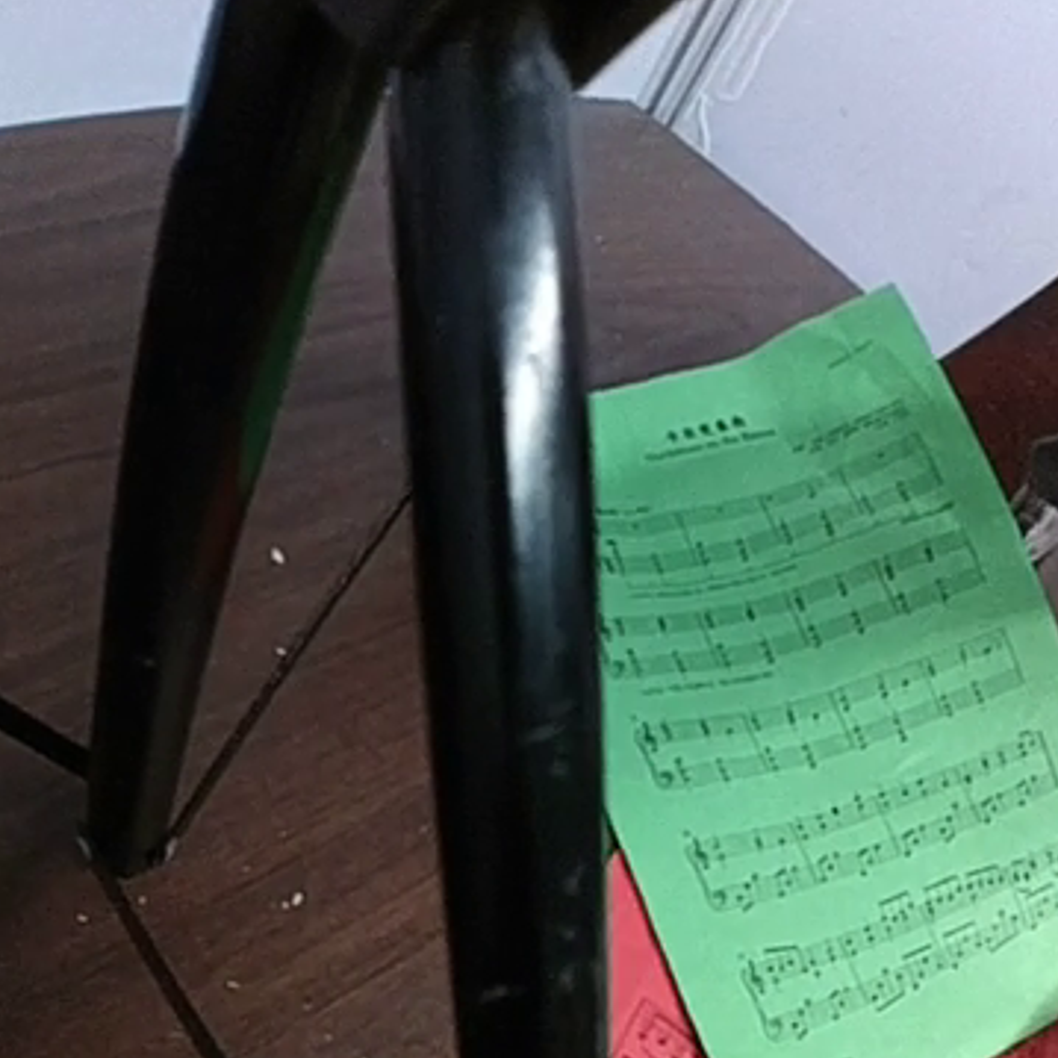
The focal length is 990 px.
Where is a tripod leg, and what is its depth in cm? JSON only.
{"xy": [481, 110], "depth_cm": 5.6}
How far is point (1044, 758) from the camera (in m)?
0.34
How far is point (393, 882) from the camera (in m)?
0.26
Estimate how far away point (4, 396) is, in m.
0.30
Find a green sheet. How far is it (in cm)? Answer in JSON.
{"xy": [867, 823], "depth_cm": 32.3}
